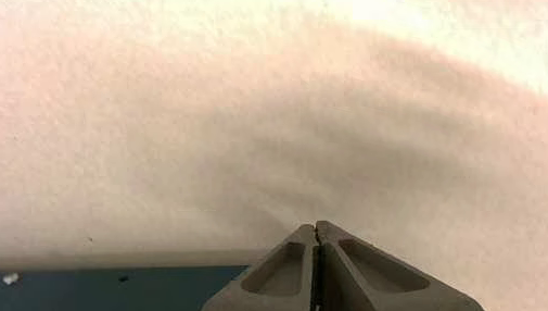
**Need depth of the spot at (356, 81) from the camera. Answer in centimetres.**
16.0 centimetres

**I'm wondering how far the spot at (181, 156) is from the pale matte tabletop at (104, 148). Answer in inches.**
1.2 inches

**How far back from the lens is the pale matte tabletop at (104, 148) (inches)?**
7.2 inches

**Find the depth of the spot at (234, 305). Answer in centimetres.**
8.2 centimetres

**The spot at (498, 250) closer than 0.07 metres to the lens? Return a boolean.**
false

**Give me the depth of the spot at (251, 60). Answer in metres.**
0.163 metres

